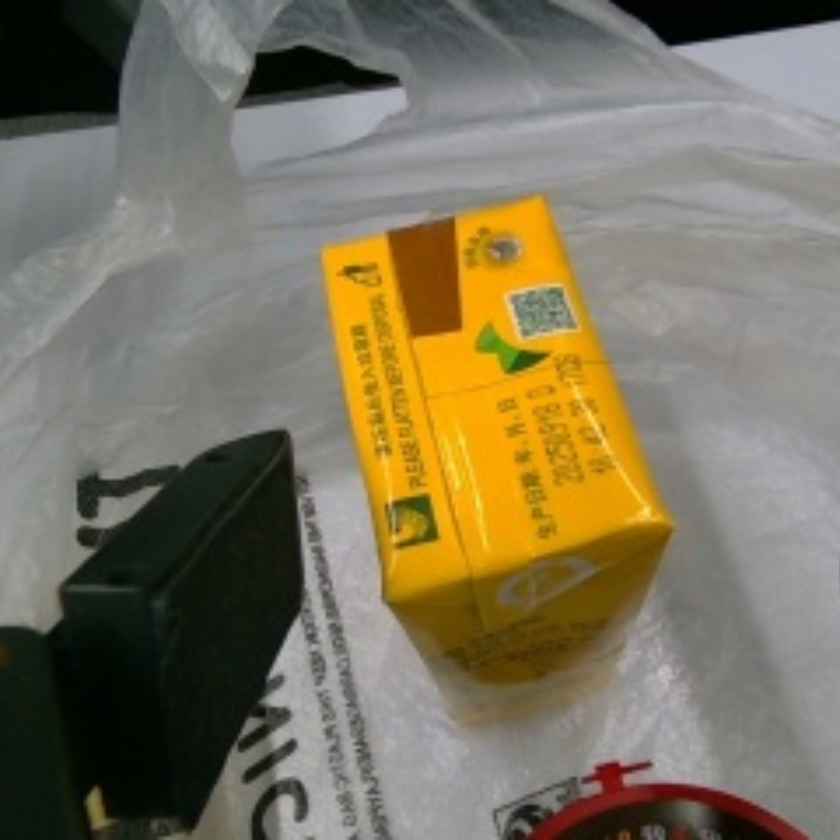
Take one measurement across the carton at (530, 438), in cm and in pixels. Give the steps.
Actual span ≈ 3.8 cm
Endpoints: (365, 479), (627, 415)
Apparent span = √((627 - 365)² + (479 - 415)²) = 270 px
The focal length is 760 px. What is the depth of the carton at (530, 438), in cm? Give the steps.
Distance = focal length × actual span / apparent span = 760 × 3.8 / 270 = 10.7 cm
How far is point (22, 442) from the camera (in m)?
0.169
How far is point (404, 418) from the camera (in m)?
0.110
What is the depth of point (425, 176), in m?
0.183
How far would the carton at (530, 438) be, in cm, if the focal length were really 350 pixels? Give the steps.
Distance = focal length × actual span / apparent span = 350 × 3.8 / 270 = 4.9 cm
